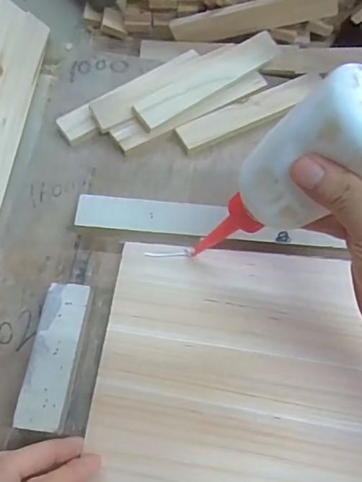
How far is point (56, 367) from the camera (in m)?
0.329
